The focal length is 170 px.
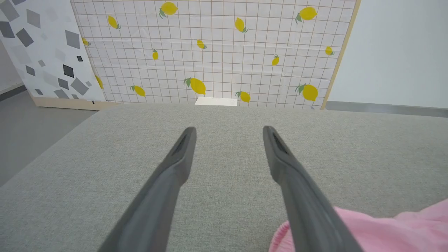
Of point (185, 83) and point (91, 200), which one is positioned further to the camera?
point (185, 83)

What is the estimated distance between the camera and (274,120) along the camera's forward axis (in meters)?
0.360

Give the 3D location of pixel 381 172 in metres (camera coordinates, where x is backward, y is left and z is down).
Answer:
(-0.236, -0.231, 0.078)

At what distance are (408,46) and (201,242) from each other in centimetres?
135.4

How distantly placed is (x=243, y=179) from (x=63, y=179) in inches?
10.08

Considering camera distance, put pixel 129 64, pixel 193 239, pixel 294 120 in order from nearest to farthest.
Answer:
pixel 193 239 < pixel 294 120 < pixel 129 64

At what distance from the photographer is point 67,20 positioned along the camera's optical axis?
772 mm

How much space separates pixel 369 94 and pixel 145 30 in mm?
1324

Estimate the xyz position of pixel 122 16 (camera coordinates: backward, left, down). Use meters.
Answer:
(-0.753, 0.449, -0.459)

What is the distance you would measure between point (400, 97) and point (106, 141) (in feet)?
5.018

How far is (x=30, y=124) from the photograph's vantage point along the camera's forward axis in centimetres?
95.7

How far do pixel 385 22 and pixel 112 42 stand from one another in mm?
1379

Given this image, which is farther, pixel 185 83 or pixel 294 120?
pixel 185 83

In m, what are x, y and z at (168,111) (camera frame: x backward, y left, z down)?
(-0.393, 0.125, -0.017)

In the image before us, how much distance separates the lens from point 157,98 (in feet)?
3.171

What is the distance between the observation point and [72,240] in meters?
0.167

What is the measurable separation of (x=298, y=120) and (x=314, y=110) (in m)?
0.071

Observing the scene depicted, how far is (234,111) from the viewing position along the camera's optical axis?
390 mm

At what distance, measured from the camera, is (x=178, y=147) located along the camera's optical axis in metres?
0.089

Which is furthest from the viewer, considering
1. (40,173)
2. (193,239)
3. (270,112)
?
(270,112)

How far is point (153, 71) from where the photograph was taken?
0.886 m

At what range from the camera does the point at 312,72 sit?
0.818m

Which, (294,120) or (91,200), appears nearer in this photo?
(91,200)
